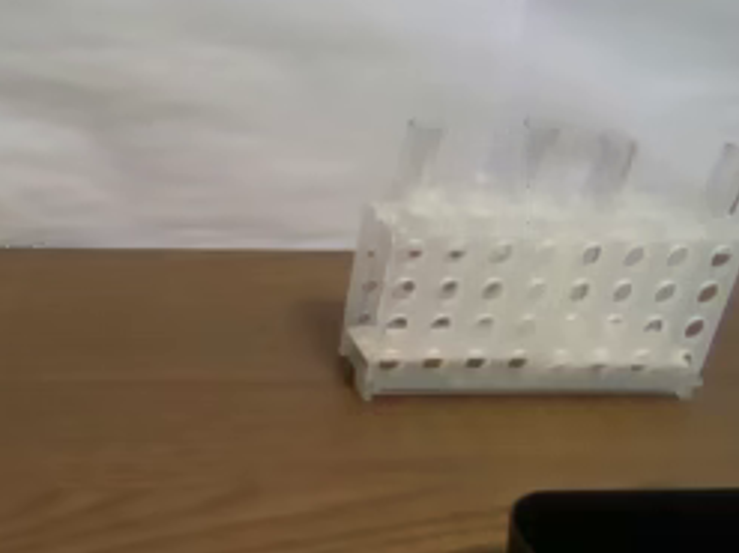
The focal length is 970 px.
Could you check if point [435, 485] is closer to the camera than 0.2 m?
No
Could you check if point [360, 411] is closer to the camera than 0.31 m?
No
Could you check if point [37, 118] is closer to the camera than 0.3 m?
No
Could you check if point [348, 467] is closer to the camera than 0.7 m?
Yes
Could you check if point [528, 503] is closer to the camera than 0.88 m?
Yes
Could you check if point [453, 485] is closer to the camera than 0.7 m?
Yes
